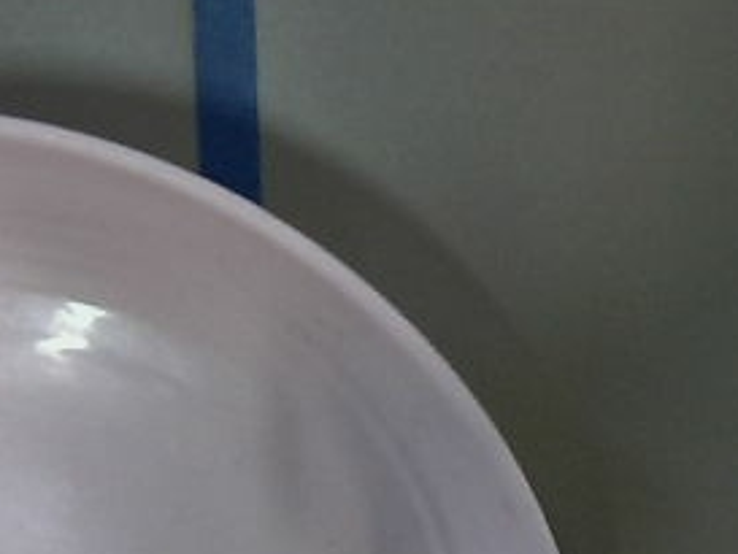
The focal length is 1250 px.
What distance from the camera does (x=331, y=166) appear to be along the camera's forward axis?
0.617 feet

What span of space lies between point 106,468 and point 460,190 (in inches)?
2.78

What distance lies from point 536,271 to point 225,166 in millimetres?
49

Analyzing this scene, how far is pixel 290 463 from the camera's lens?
19.7 cm

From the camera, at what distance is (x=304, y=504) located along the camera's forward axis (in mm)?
198

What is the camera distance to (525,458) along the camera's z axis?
19.6 centimetres

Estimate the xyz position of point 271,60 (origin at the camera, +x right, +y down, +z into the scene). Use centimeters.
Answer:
(-1.4, -3.2, 18.6)

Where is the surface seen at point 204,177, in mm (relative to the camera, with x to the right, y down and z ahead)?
(-25, -15, 189)

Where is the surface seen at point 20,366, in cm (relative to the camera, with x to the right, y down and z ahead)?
(-5.4, 1.4, 19.6)

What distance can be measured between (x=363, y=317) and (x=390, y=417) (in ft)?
0.06

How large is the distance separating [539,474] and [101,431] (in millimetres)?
69

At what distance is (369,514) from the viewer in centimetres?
19.8

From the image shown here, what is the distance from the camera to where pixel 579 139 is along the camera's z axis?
0.609ft

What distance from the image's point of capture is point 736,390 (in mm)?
192

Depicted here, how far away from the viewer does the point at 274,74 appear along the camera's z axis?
0.19 metres

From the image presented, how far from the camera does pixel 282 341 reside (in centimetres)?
19.2

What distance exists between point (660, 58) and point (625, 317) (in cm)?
3.9

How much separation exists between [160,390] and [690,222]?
0.279ft
